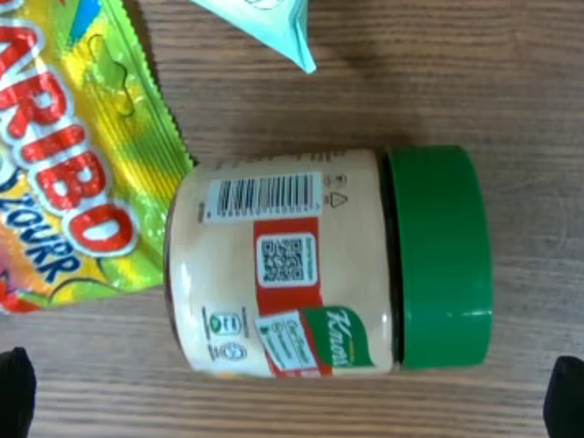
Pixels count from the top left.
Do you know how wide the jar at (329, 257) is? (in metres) 0.083
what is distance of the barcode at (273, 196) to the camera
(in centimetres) 14.4
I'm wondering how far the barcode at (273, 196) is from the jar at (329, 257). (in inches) 0.9
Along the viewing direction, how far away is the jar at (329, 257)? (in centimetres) 13.4
